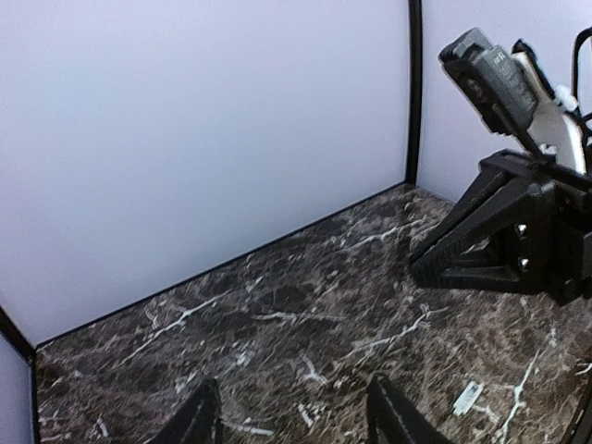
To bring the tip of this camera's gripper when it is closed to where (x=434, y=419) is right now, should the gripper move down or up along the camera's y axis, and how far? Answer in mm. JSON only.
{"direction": "down", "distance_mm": 221}

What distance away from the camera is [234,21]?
526mm

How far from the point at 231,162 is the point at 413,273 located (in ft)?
1.804

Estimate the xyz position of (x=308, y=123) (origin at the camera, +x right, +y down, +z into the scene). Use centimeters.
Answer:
(4.7, -23.4, 71.9)

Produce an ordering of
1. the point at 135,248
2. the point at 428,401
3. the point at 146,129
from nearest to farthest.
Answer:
the point at 428,401 < the point at 146,129 < the point at 135,248

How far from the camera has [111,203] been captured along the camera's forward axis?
53.8 centimetres

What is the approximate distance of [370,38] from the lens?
0.714 m

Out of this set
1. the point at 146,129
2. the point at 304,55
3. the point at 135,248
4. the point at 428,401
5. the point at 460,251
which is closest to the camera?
the point at 460,251

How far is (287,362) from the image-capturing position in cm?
47.5

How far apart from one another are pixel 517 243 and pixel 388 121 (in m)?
0.815

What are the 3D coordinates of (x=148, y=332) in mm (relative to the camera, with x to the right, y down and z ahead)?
(-266, 208, 541)

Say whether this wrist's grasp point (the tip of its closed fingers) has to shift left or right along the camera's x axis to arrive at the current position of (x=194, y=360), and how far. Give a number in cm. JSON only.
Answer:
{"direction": "left", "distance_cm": 16.0}

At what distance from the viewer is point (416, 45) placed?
0.785 m

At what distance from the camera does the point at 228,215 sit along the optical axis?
2.282ft

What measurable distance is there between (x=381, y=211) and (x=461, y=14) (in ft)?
1.974

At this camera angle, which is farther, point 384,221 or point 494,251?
point 384,221

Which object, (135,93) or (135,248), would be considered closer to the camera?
(135,93)

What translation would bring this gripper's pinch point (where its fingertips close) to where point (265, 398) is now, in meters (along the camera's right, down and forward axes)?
(-0.036, 0.204, 0.329)

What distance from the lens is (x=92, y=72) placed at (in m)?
0.427

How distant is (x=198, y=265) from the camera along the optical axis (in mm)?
700

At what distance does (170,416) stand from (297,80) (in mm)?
690

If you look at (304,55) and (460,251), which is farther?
(304,55)

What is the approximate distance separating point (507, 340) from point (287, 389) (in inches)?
15.13

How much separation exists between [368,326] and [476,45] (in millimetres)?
486

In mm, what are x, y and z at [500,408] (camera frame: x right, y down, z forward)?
(313, 272, 339)

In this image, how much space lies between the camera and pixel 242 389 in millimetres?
436

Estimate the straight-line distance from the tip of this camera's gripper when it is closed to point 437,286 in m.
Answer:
0.102
